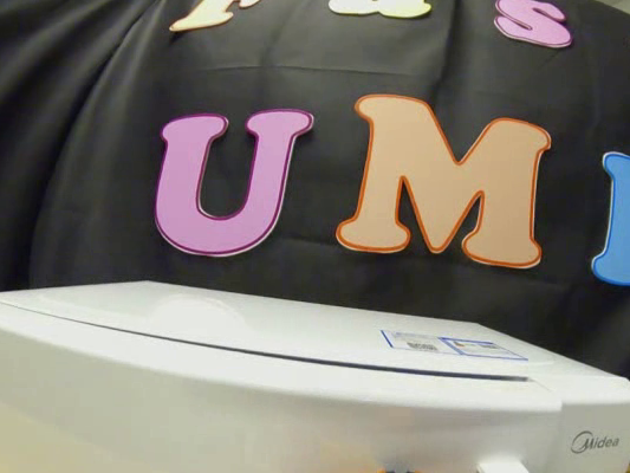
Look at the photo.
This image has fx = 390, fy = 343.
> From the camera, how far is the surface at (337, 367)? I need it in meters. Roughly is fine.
Approximately 0.14 meters.
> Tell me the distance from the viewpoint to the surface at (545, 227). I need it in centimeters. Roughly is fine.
It's roughly 56 centimeters from the lens.
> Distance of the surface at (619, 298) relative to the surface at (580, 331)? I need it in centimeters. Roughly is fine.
Just about 11 centimeters.
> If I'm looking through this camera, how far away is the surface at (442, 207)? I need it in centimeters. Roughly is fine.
The surface at (442, 207) sits about 58 centimeters away.
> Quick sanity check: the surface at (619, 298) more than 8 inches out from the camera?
yes
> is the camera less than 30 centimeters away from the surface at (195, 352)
yes
